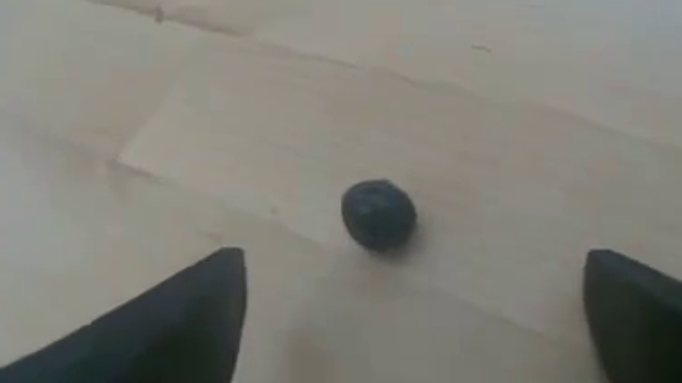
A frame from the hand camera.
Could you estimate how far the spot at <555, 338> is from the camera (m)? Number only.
0.105
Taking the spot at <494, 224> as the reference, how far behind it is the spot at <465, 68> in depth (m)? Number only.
0.021
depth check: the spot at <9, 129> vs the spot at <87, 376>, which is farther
spot at <9, 129>
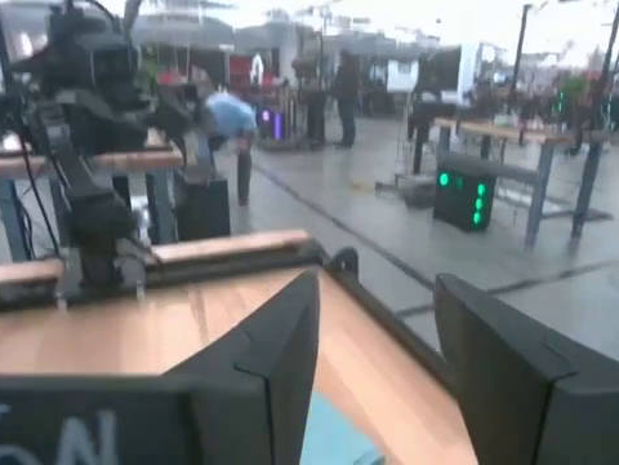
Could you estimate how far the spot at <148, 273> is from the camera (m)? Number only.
0.710
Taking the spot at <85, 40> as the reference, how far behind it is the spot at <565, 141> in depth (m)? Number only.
2.339
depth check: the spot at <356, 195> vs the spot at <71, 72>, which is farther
spot at <356, 195>
